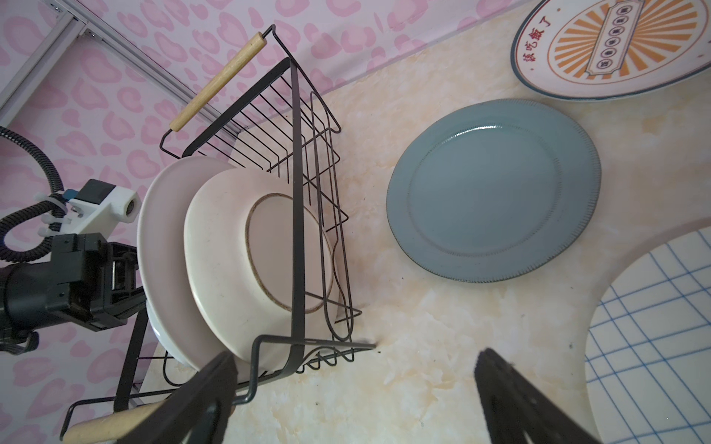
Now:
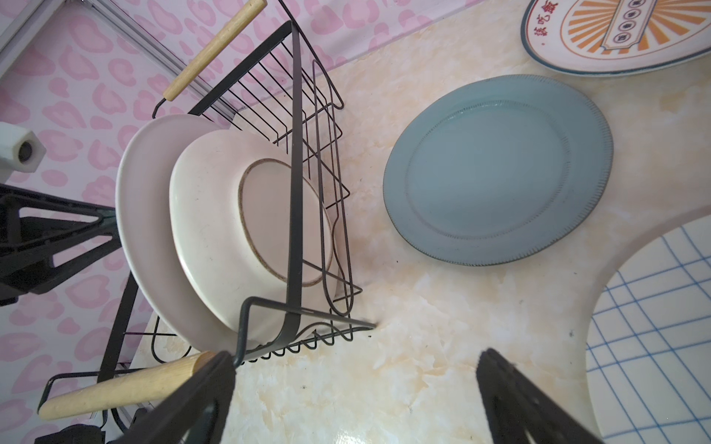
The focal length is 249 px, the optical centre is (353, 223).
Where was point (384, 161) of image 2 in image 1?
[386, 180]
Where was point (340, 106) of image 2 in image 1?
[337, 130]
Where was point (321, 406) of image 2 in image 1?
[335, 422]
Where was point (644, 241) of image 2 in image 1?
[633, 256]
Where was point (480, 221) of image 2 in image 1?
[480, 239]
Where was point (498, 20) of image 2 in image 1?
[489, 45]
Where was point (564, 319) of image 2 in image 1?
[563, 332]
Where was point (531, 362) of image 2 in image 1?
[534, 374]
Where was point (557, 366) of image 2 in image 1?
[559, 377]
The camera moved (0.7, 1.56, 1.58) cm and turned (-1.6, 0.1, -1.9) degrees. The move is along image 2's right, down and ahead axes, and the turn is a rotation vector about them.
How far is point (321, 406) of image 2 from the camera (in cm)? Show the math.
Same point in image 1: (335, 422)
Lens distortion: small, but non-square pixels can throw off triangulation
Estimated depth ~ 29.3 cm
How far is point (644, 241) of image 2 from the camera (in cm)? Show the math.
Same point in image 1: (633, 256)
Lens distortion: small
Without the rotation = (633, 256) rotated by (1.6, -0.1, 1.9) degrees = (630, 258)
Disparity in y = 258 - 241 = 17 px
Pixels from centre = 258 - 223 = 35 px
Depth = (focal length * move down - pixels from centre * move ahead) / disparity = (249 * 1.56 - 35 * 1.58) / 17 = (388.44 - 55.3) / 17 = 333.14 / 17 = 19.6 cm
